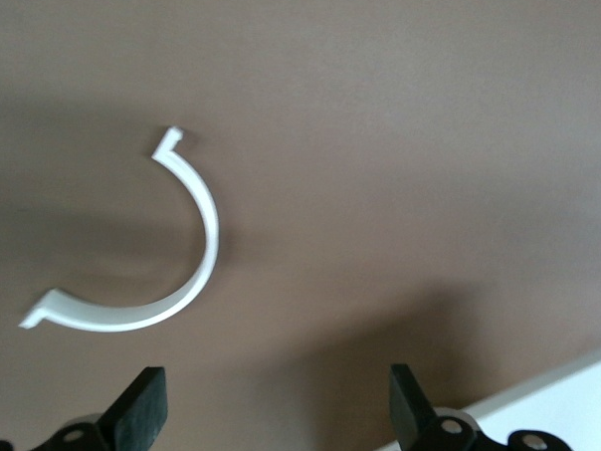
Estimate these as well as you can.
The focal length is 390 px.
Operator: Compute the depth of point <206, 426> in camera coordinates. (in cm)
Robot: Roughly 39.3 centimeters from the viewpoint.
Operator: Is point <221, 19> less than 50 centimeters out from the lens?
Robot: Yes.
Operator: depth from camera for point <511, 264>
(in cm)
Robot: 40.4 centimeters or so.
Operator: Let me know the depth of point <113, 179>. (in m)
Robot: Estimated at 0.297 meters.
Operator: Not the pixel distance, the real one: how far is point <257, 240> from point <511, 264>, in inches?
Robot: Around 10.7 inches, point to point.
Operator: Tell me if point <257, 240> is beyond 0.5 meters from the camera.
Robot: No.
